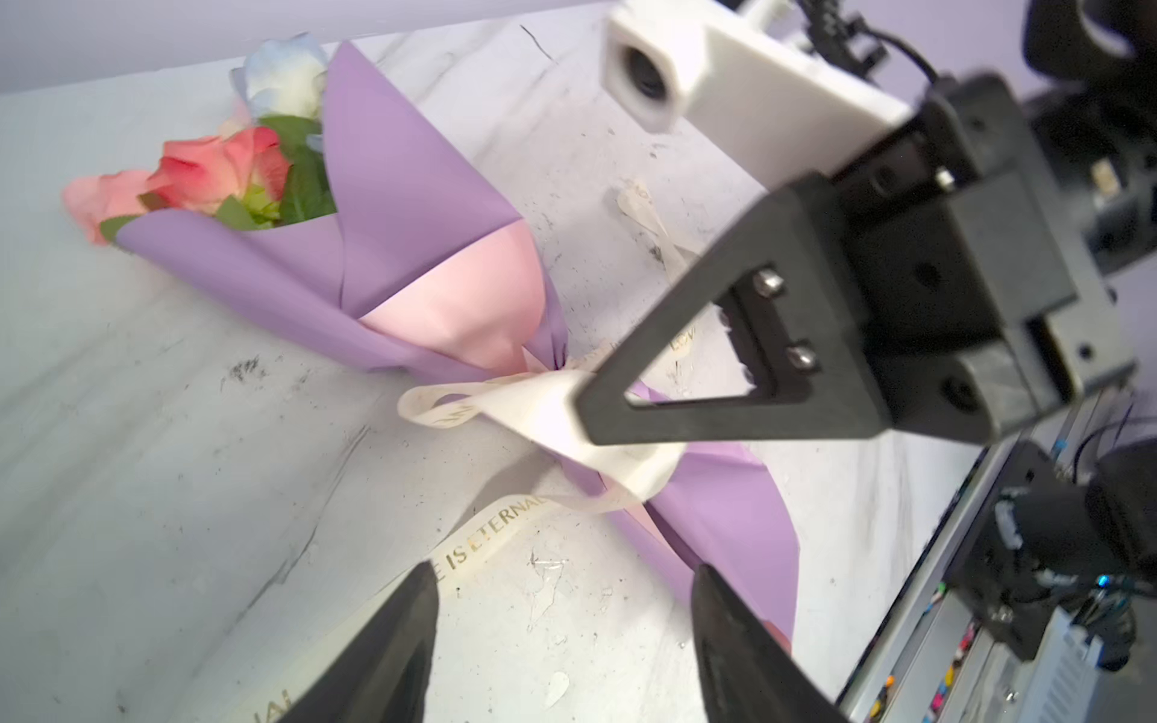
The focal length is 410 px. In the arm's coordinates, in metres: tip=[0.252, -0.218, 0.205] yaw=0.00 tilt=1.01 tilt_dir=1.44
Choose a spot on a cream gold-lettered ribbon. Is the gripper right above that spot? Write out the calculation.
Cream gold-lettered ribbon: pixel (524, 402)
Spot straight below the gripper: (501, 604)
Gap right in the picture ~ -0.010 m (measured parallel to the ground, though from here the point appears right of the landing spot)
Gap up in the picture ~ 0.050 m
Picture right, in the arm's axes = (cos(yaw), sin(yaw)) = (cos(0.00), sin(0.00)) = (1.000, 0.000)
Picture up, in the arm's axes = (-sin(yaw), cos(yaw)) = (0.000, 1.000)
Move = gap right * picture right + gap up * picture up = -0.010 * (1.000, 0.000) + 0.050 * (0.000, 1.000) = (-0.010, 0.050) m
Target = tip + move = (0.252, -0.218) + (-0.010, 0.050) = (0.242, -0.168) m
Distance to move = sqrt((-0.010)**2 + 0.050**2) = 0.051 m
Lined up (within 0.02 m)? 0.051 >= 0.02, so no
